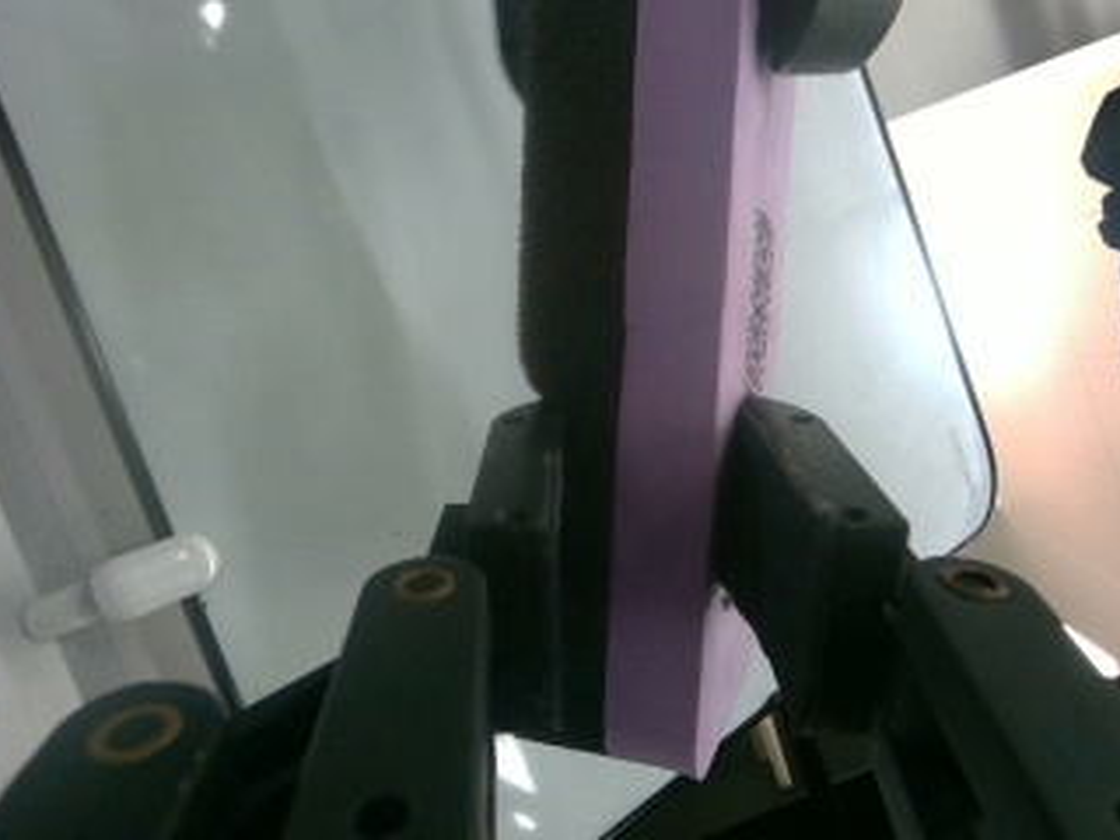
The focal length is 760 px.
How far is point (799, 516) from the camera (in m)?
0.077
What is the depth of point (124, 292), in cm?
16.1
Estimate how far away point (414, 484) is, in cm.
18.8
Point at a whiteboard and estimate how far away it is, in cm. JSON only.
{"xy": [281, 264], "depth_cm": 17.9}
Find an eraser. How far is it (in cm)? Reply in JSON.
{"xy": [680, 264], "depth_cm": 8.7}
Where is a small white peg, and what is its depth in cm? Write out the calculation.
Position in the image: (131, 582)
Endpoints: (109, 558), (131, 621)
Size in pixels = sqrt((131 - 109)^2 + (621 - 558)^2) = 67 px
Real size ≈ 1.3 cm
Depth = focal length * real size / size in pixels = 760 * 1.3 / 67 = 14.7 cm
